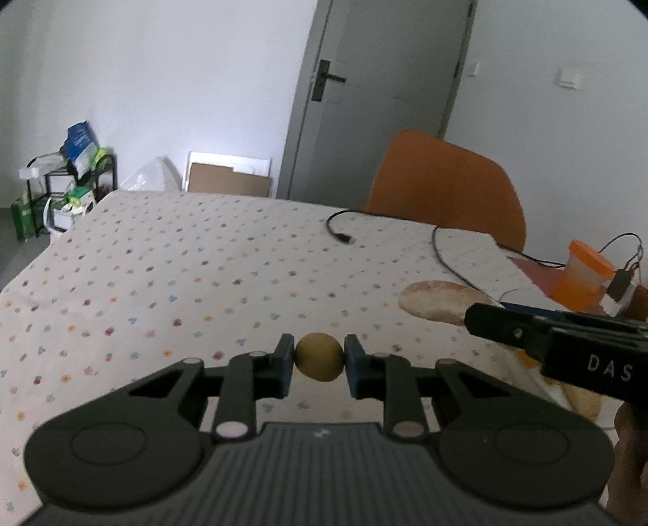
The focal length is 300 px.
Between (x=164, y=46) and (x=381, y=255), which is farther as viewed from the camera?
(x=164, y=46)

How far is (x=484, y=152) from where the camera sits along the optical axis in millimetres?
1233

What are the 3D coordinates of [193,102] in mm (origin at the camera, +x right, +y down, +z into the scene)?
(-681, -888, 1312)

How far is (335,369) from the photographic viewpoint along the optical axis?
0.436 ft

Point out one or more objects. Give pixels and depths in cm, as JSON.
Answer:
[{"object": "small round yellow-green fruit", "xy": [318, 361], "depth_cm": 13.3}, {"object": "white cloth table cover", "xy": [170, 266], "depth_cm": 27.0}]

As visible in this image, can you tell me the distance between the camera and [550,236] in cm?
86.7

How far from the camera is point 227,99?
133.8 centimetres

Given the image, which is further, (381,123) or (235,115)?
(381,123)

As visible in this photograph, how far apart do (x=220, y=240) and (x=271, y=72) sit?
1.388 m

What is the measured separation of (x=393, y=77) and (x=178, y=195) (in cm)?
145.8

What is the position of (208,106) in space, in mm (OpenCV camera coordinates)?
(-602, -867, 1338)

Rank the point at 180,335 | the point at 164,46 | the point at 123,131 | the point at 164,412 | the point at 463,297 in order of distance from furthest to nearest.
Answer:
the point at 123,131, the point at 164,46, the point at 180,335, the point at 463,297, the point at 164,412

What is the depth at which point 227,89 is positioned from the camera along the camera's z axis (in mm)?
1307

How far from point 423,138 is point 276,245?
20.83 inches

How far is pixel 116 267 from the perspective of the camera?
0.815 feet

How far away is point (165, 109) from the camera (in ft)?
4.251

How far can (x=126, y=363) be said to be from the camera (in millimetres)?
169

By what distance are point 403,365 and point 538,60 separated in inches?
57.45
